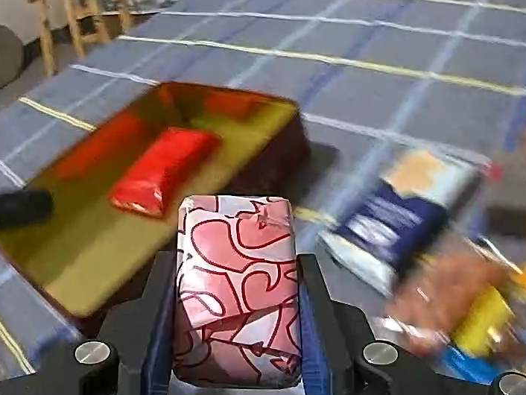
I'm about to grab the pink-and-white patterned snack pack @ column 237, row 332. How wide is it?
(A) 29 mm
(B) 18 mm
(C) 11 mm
(A)

